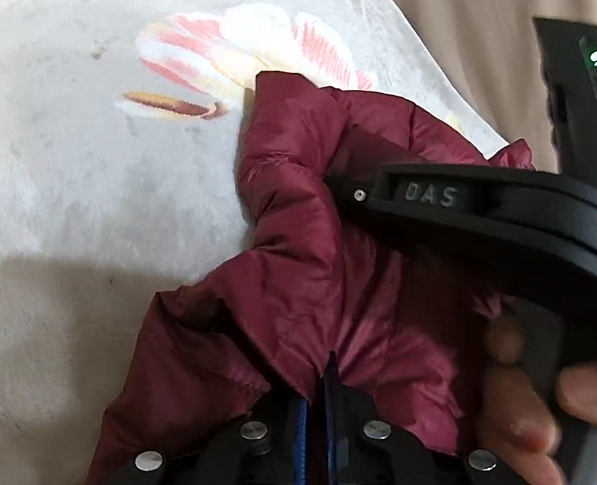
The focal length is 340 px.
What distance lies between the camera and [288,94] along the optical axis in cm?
16.5

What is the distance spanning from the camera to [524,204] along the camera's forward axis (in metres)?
0.064

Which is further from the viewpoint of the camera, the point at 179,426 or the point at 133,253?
the point at 133,253

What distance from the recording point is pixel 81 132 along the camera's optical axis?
0.412ft

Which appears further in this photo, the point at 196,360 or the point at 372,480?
the point at 196,360

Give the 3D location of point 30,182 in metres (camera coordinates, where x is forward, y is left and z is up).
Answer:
(0.099, 0.102, 0.026)

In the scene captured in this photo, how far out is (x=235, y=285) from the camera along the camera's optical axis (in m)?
0.098

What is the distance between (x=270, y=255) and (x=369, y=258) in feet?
0.144

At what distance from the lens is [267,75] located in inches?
7.21

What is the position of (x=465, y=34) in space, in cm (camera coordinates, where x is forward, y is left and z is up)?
(32.7, -19.9, 26.5)

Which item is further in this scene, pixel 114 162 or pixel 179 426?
pixel 114 162

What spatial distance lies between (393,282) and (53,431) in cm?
12.8

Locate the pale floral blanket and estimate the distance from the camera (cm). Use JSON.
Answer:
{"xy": [37, 149], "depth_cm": 10.8}

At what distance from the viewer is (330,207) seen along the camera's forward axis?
0.410 ft

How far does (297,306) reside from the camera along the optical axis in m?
0.105

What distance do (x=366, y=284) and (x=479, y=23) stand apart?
387 mm

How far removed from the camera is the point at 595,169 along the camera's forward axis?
0.208 ft

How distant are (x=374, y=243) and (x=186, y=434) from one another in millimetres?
99
